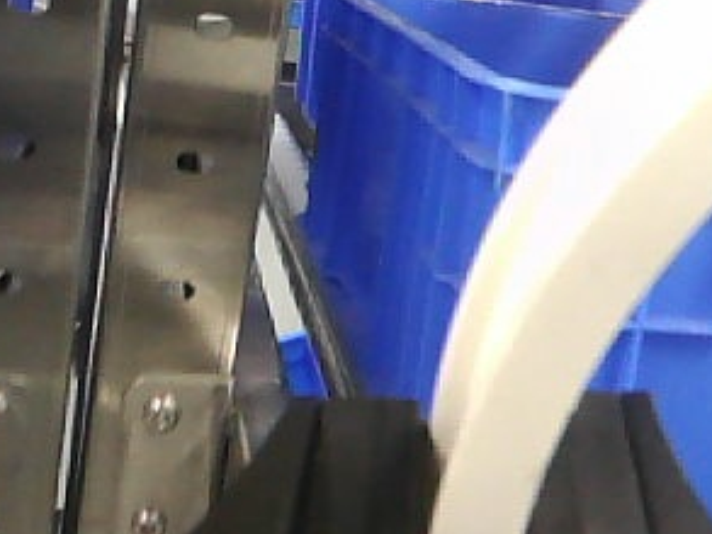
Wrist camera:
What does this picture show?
A curved white object crosses in front of a blue plastic container, with metal panels with holes and screws on the left.
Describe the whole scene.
On the left are shiny metal panels with small holes, a dark gap between them and a plate held by screws. Blue plastic with a raised rim fills much of the right side, and a thick, curved, off-white piece sweeps in front of it. Dark gripper parts are visible along the bottom edge.
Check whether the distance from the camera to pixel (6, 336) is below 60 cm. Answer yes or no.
yes
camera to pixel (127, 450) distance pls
45.9 cm
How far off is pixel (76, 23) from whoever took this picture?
37.7 cm
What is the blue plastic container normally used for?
Holding or carrying things.
